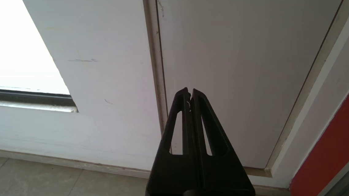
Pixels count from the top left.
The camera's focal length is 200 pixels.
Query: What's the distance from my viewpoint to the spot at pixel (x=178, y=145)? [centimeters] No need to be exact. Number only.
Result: 96
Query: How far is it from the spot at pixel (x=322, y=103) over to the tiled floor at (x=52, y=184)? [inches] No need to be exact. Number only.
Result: 58
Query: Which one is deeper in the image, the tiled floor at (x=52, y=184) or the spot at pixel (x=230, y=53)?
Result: tiled floor at (x=52, y=184)
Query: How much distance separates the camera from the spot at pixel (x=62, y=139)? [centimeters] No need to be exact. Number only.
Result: 113
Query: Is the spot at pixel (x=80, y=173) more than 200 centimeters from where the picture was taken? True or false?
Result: False
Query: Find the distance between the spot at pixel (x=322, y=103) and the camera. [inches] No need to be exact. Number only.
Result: 27
